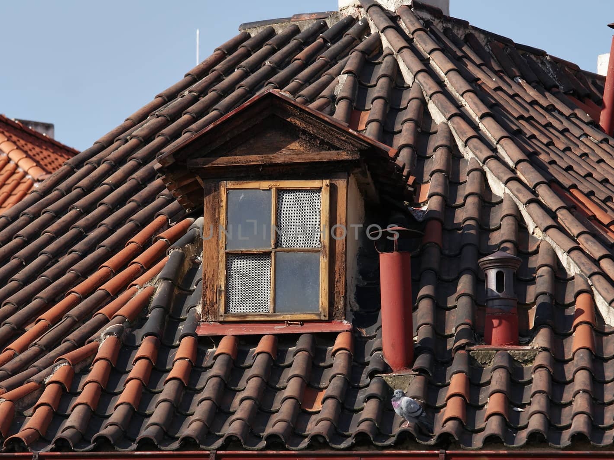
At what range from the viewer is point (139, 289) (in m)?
16.0

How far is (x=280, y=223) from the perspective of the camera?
15.0 meters

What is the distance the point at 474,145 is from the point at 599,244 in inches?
80.9

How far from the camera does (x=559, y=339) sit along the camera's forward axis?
14.0 meters

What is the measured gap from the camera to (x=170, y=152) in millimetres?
15152

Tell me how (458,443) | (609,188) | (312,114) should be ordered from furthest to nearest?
(609,188), (312,114), (458,443)

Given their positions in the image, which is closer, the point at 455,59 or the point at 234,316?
the point at 234,316

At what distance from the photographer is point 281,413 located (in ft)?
43.6

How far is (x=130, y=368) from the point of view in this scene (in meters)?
14.5

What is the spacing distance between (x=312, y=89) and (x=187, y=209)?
2149mm

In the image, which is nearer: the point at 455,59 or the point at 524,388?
the point at 524,388

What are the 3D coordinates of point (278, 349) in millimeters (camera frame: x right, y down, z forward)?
(-188, 797, 14632)

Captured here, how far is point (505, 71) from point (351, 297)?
7589 millimetres

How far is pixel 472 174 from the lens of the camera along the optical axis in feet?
53.9

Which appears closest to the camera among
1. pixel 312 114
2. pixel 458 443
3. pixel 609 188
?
pixel 458 443

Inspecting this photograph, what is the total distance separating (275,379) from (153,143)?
230 inches

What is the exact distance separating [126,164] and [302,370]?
5.84 meters

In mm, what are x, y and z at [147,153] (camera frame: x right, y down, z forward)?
(-1407, -675, 19432)

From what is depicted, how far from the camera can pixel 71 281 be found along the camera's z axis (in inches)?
671

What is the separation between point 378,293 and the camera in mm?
15213

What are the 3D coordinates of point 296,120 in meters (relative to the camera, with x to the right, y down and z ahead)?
(-0.07, -0.75, 15.12)

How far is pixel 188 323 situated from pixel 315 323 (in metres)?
0.91

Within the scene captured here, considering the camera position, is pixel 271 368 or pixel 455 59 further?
pixel 455 59
